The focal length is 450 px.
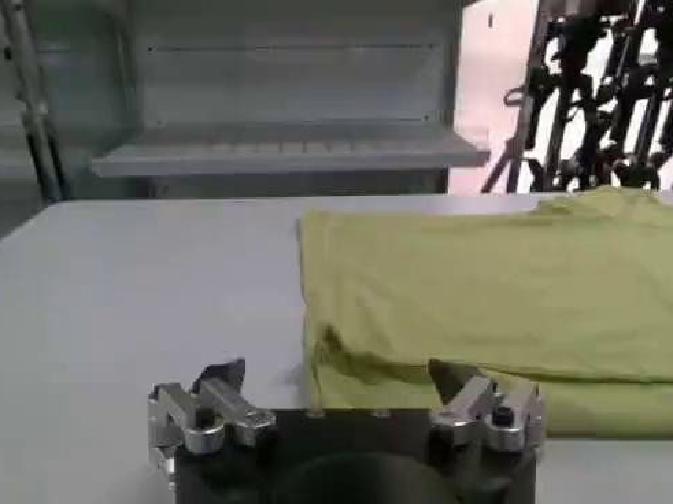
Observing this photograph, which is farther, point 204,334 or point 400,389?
point 204,334

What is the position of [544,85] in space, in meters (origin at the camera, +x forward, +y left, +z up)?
(1.220, -0.546, 0.438)

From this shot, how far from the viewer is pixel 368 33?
1.259 m

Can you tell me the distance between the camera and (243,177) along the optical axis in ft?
4.375

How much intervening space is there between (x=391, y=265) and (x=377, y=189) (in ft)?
3.373

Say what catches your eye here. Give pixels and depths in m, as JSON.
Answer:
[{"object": "shirt", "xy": [532, 296], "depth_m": 0.362}]

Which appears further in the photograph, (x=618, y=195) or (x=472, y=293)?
(x=618, y=195)

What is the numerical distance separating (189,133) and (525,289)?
1061mm

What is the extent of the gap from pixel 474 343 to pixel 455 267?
0.362 ft

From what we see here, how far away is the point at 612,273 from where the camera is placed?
40.1cm

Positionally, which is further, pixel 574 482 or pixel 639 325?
pixel 639 325

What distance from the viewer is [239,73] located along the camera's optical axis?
1.262 m

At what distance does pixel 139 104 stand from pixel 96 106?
0.229m

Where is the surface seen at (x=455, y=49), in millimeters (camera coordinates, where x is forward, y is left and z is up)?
(1296, -334, 569)

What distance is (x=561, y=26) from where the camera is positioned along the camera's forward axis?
113.1 centimetres

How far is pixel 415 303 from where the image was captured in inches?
13.79

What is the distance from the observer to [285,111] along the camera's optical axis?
4.329 ft

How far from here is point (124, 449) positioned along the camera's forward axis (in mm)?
219
